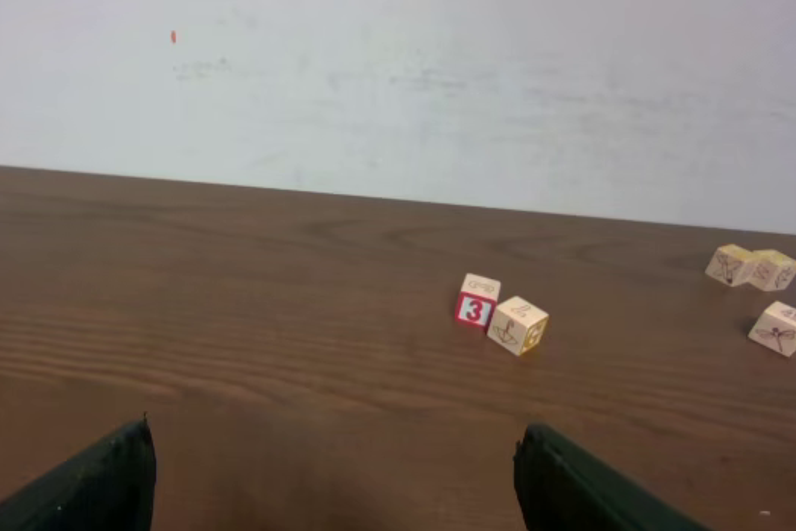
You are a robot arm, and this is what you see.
Operator: How far is the frog-marked block @ column 479, row 289 from my fingertips?
Robot: approx. 323mm
